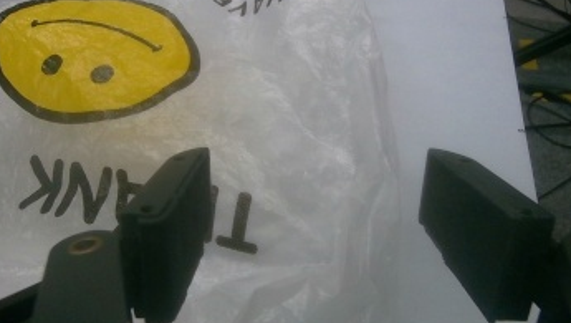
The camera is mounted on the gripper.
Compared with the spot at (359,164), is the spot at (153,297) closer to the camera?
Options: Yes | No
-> Yes
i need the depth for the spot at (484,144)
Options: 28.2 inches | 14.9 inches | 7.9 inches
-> 7.9 inches
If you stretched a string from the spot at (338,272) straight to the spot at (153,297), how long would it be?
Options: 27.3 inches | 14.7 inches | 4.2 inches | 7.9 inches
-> 4.2 inches
